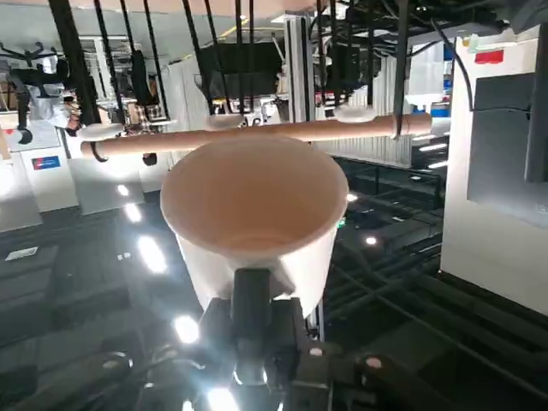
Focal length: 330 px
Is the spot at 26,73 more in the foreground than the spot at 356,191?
yep
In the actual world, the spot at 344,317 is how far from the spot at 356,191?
3.46 metres
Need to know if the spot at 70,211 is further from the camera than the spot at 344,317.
yep
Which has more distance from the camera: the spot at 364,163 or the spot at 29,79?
the spot at 364,163
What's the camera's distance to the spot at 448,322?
3.70 metres
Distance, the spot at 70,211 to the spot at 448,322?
6.10 metres
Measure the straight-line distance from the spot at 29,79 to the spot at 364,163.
5.52 metres
